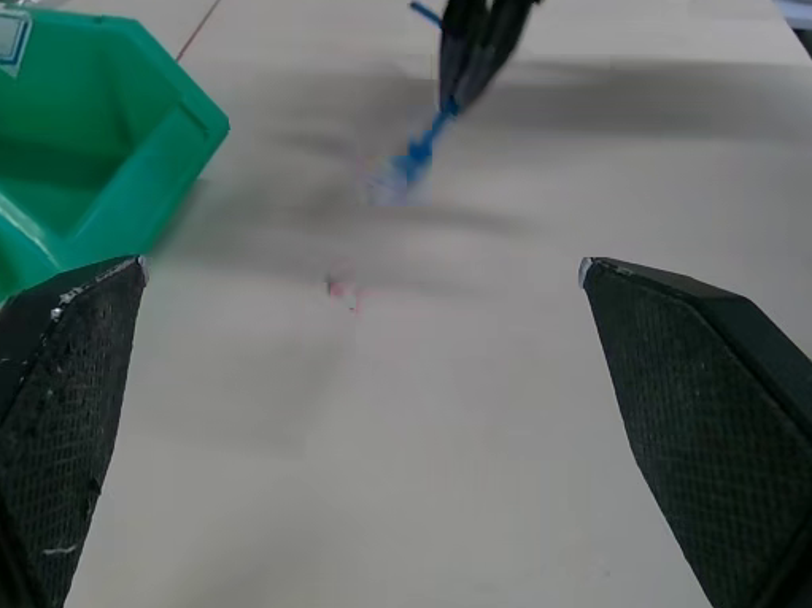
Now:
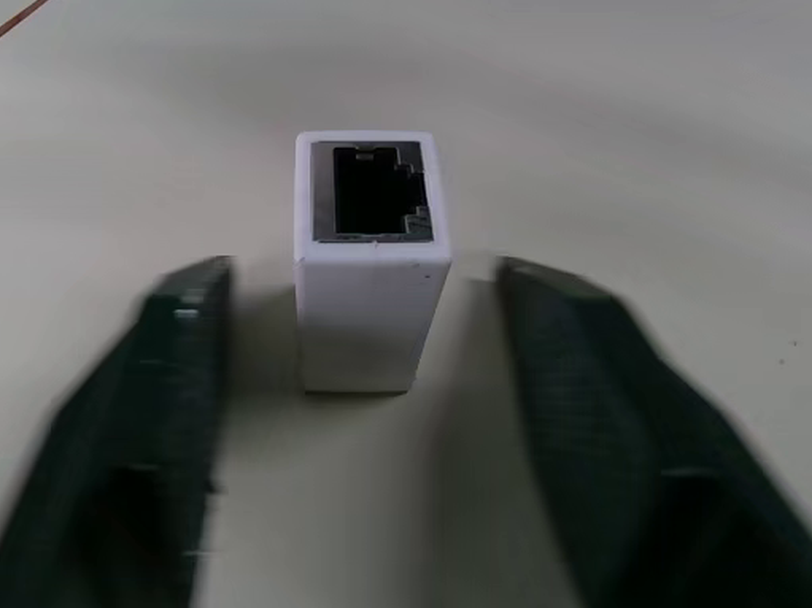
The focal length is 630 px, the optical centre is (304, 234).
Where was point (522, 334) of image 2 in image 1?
on the gripper
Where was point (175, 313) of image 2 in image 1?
on the gripper
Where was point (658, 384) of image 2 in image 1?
on the gripper
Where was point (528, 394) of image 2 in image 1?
on the gripper
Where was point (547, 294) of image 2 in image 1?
on the gripper
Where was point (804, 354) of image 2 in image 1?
out of view
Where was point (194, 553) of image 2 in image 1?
on the gripper
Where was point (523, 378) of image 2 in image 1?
on the gripper
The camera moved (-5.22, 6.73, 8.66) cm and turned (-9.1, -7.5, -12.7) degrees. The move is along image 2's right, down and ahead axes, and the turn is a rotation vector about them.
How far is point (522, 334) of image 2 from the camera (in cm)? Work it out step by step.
In image 1: it moves with the camera, so can't triangulate
Estimated depth ≈ 9.4 cm
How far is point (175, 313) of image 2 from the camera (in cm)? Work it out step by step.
In image 1: it moves with the camera, so can't triangulate
Estimated depth ≈ 7.9 cm
